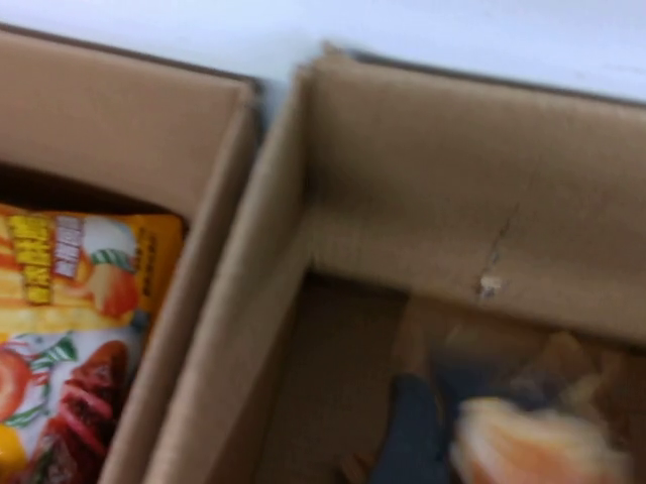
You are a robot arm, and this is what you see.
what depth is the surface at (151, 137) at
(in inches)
The surface at (151, 137) sits about 11.7 in away.
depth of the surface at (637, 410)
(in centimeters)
Close to 32.3 cm.
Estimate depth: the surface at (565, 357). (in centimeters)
I'd estimate 33.3 cm.
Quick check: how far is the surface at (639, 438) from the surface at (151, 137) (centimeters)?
It's about 29.0 cm.
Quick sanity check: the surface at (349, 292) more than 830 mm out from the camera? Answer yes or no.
no
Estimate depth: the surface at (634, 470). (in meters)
The depth is 0.310 m.
